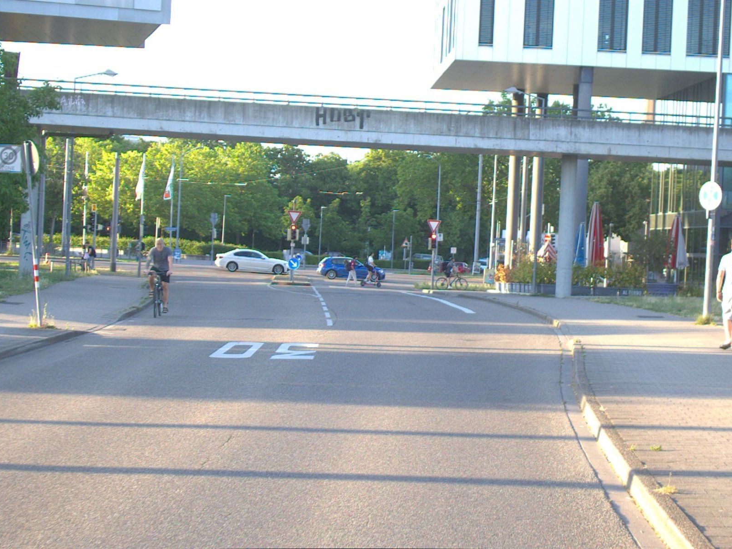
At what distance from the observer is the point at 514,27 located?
233 feet

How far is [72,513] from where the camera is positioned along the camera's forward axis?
9.34 meters

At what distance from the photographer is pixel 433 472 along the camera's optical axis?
11.4 metres

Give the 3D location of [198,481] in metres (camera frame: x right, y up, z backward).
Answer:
(-1.15, -1.41, -10.75)

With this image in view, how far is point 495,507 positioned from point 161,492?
2.17m

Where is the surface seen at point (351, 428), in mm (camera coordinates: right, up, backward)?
(-128, -1377, -14070)

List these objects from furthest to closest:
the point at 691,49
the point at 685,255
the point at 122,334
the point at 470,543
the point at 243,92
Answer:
the point at 691,49, the point at 685,255, the point at 243,92, the point at 122,334, the point at 470,543

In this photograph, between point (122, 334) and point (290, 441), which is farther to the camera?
point (122, 334)

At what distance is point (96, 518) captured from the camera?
9120 mm

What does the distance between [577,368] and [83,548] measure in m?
14.9

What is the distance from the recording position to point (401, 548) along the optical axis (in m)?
8.37

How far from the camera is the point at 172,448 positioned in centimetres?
1239

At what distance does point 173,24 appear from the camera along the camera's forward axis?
7377 centimetres

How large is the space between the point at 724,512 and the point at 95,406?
8020mm

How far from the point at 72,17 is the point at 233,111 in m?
17.1

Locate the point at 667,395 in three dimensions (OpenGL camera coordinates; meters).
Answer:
(3.25, -1.30, -16.96)

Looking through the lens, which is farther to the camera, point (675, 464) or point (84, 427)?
point (84, 427)

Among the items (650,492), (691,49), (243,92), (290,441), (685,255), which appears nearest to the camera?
(650,492)

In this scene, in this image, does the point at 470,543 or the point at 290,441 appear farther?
the point at 290,441

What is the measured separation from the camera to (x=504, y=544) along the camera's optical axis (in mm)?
8562

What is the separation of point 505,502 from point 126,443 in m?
3.92

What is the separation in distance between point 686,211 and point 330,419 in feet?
220

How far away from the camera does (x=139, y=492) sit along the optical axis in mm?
10176
